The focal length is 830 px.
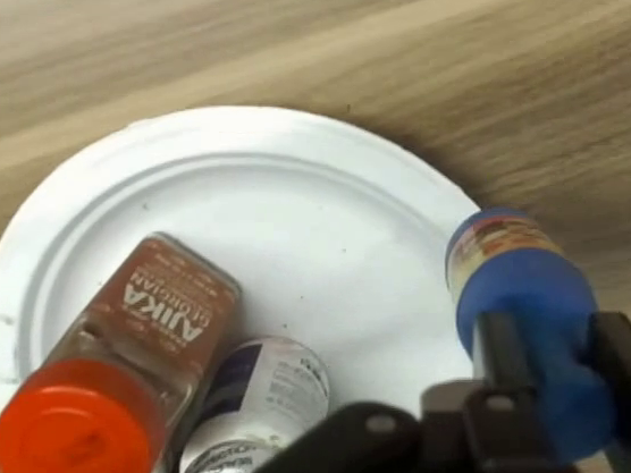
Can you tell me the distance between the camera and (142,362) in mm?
248

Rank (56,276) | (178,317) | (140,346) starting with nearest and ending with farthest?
(140,346) → (178,317) → (56,276)

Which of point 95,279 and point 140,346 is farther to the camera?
point 95,279

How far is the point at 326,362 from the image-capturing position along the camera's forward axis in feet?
1.110

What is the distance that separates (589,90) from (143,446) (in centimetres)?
19.0

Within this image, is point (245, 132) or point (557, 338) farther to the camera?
point (245, 132)

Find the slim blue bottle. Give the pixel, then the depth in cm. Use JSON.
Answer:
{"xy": [508, 267], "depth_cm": 18.4}

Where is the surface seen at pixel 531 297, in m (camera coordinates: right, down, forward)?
(0.046, 0.013, 0.175)

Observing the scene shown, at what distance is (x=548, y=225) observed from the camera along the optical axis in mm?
309

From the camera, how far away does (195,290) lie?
29.9cm

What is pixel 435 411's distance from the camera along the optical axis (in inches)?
5.18

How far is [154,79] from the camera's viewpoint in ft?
1.003

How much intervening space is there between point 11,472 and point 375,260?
0.474 feet

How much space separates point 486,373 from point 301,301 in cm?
19.3

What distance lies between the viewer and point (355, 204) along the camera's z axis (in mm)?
308

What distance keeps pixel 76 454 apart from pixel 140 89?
0.441 ft

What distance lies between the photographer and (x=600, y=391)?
0.148 metres

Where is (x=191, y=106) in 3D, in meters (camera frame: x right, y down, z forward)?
(-0.044, -0.047, 0.308)
